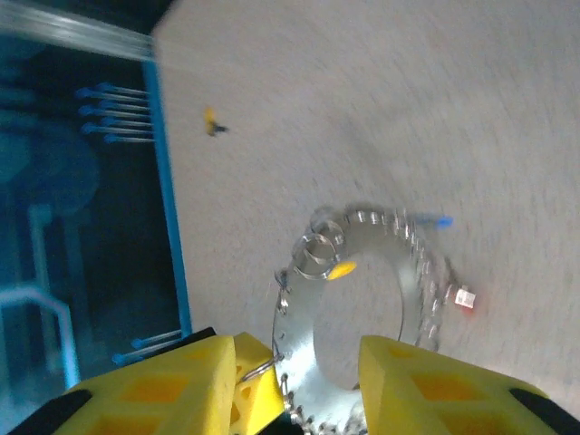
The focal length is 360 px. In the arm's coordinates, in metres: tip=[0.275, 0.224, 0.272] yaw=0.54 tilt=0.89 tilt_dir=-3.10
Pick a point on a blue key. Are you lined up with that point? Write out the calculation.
Blue key: pixel (441, 220)
Where the gripper would land, going straight down: (546, 245)
Error right in the picture ≈ -0.082 m
Error up in the picture ≈ 0.015 m
Picture right, in the arm's axes = (cos(yaw), sin(yaw)) = (cos(0.54), sin(0.54)) = (0.858, 0.514)
Picture up, in the arm's axes = (-sin(yaw), cos(yaw)) = (-0.514, 0.858)
Move = error right · picture right + error up · picture up = -0.082 · (0.858, 0.514) + 0.015 · (-0.514, 0.858) = (-0.078, -0.029) m
Target = tip + move = (0.275, 0.224) + (-0.078, -0.029) = (0.197, 0.195) m
Length of the move = √((-0.078)² + (-0.029)²) = 0.083 m
Lined up (within 0.02 m)? 0.083 ≥ 0.02, so no
